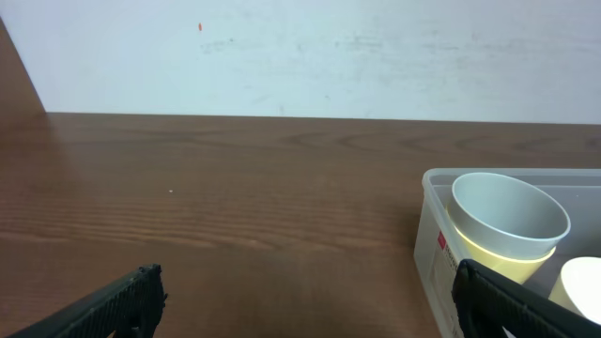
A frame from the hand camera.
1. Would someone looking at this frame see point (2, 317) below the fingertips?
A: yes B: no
A: yes
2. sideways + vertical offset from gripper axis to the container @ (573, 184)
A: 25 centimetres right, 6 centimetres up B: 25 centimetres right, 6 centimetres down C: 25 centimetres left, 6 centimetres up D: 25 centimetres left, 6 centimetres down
B: 25 centimetres right, 6 centimetres down
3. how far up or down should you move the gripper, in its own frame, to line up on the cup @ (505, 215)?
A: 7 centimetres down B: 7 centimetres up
A: 7 centimetres down
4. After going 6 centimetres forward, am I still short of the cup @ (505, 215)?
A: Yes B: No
A: Yes
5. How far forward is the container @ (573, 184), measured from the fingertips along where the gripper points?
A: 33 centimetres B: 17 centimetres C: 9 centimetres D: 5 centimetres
B: 17 centimetres
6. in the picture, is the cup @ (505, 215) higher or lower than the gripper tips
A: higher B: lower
A: higher
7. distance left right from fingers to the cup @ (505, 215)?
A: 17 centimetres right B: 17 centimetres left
A: 17 centimetres right
